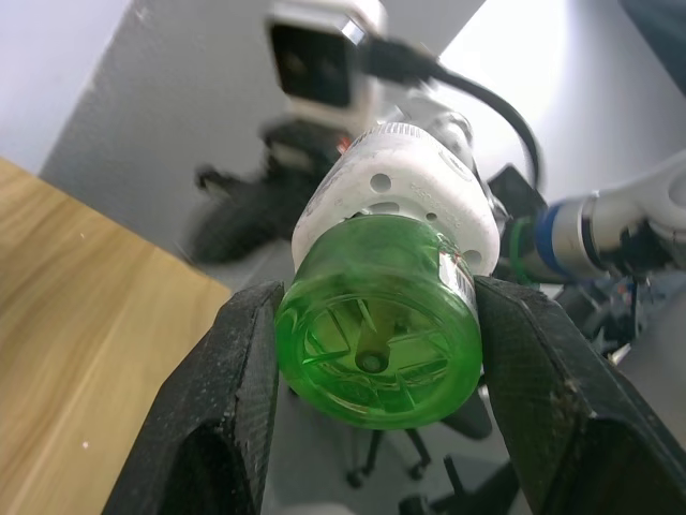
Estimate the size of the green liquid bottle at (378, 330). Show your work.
True size ≈ 4.9 cm
Opposite edges: (378, 215), (378, 428)
Size in the image = 428 − 215 = 213 px
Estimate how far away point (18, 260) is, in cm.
35.0
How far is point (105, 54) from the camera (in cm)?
56.2
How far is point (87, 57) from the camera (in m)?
0.53
